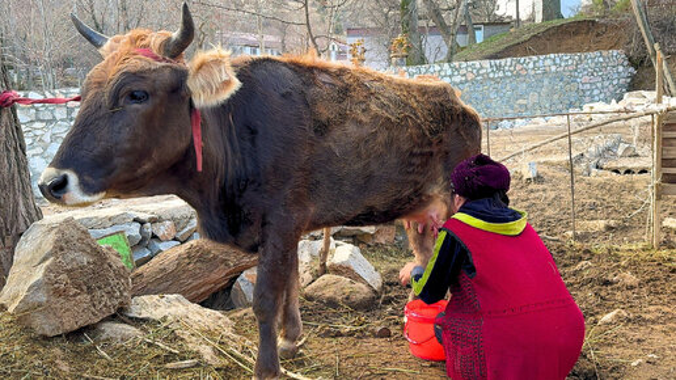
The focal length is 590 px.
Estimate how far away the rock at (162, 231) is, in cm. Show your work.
Endpoints: (151, 230), (176, 230)
Real span ≈ 28.4 cm
Span in the image = 176 − 151 = 25 px
Distance = focal length × real span / span in the image = 590 × 28.4 / 25 = 670.2 cm
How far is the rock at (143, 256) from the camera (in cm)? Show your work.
Endpoints: (132, 258), (150, 251)
Real span ≈ 21.0 cm
Span in the image = √((150 − 132)² + (258 − 251)²) = 19 px
Distance = focal length × real span / span in the image = 590 × 21.0 / 19 = 652.1 cm
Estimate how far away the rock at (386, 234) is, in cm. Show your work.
Endpoints: (374, 234), (396, 234)
Real span ≈ 29.0 cm
Span in the image = 396 − 374 = 22 px
Distance = focal length × real span / span in the image = 590 × 29.0 / 22 = 777.7 cm
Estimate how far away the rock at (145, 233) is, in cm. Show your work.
Endpoints: (147, 222), (143, 246)
Real span ≈ 26.6 cm
Span in the image = √((147 − 143)² + (246 − 222)²) = 24 px
Distance = focal length × real span / span in the image = 590 × 26.6 / 24 = 653.9 cm
